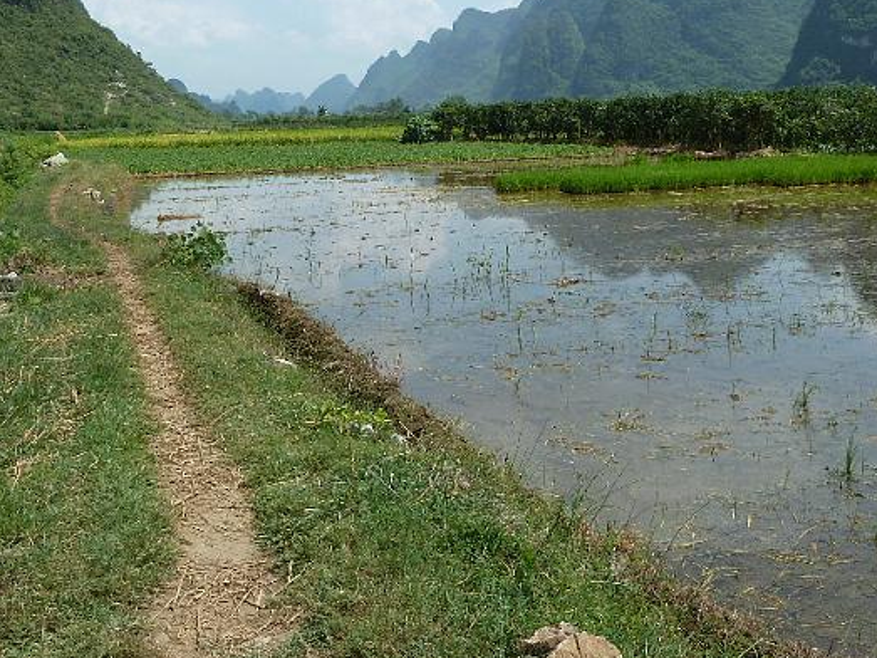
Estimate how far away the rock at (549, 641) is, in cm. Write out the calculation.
Opposite edges: (525, 653), (568, 623)
Actual size ~ 20.6 cm
Apparent size = sqrt((568 - 525)**2 + (653 - 623)**2) = 52 px
Focal length ~ 860 px
Distance from the camera = focal length * actual size / apparent size = 860 * 20.6 / 52 = 340.7 cm
